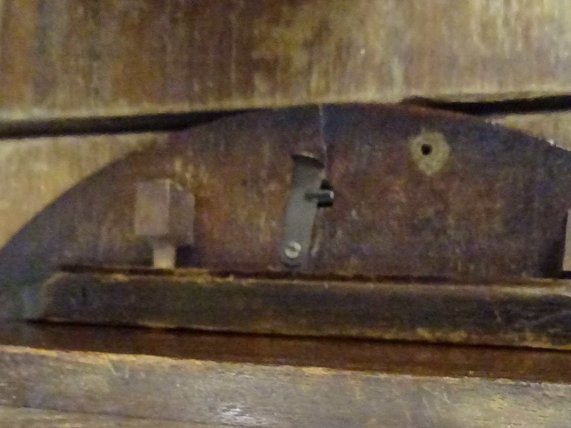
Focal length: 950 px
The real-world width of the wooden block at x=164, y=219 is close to 2.6 centimeters.
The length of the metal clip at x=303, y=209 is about 4.8 centimeters.
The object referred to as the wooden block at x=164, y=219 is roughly 3.8 centimeters long.
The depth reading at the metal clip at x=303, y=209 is 41.6 centimeters.
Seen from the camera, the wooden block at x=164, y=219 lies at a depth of 39.7 centimeters.
